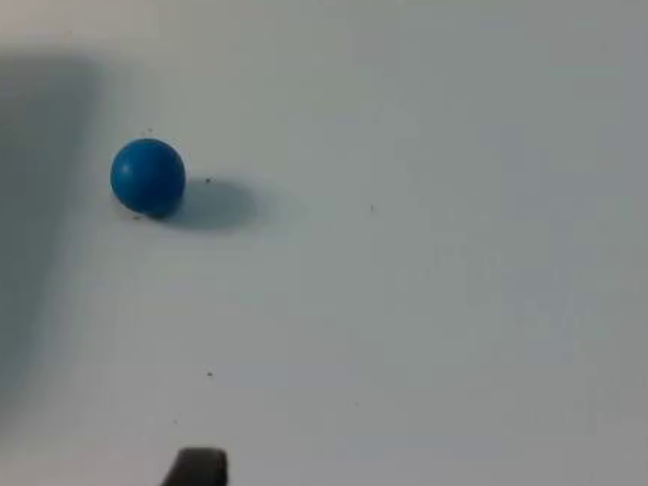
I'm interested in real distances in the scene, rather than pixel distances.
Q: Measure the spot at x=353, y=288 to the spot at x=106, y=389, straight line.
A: Approximately 141 millimetres
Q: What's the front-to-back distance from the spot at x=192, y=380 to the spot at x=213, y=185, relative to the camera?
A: Approximately 96 millimetres
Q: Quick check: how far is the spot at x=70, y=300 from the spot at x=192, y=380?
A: Approximately 87 millimetres
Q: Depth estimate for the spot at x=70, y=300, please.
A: Approximately 480 millimetres
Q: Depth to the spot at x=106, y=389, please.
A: Approximately 441 millimetres
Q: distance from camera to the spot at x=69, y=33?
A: Approximately 647 millimetres
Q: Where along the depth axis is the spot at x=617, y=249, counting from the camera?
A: Approximately 510 millimetres
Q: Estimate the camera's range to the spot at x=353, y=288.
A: Approximately 488 millimetres
